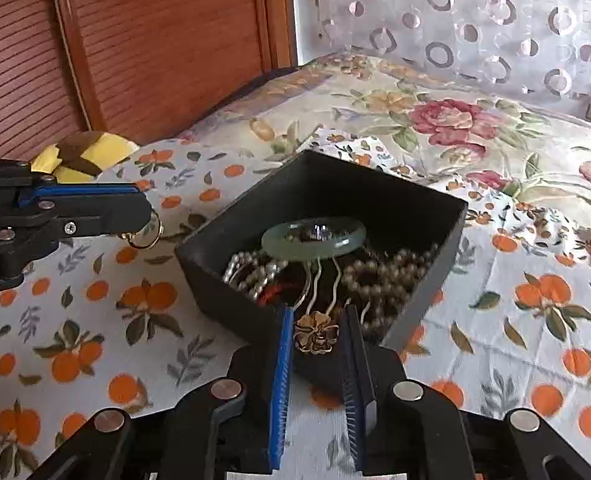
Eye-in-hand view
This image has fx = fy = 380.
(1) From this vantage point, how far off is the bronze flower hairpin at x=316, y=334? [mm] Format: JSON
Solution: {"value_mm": 119}
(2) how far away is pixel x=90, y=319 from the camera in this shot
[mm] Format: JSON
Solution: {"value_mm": 249}
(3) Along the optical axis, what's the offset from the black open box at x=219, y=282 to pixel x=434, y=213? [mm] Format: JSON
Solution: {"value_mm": 38}
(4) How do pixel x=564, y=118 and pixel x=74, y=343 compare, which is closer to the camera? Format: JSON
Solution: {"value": "pixel x=74, y=343"}
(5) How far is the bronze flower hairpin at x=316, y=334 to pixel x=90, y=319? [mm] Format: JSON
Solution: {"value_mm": 207}
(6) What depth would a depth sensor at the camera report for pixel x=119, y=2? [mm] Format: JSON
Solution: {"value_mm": 739}
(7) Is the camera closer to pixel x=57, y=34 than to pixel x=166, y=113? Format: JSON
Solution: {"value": true}
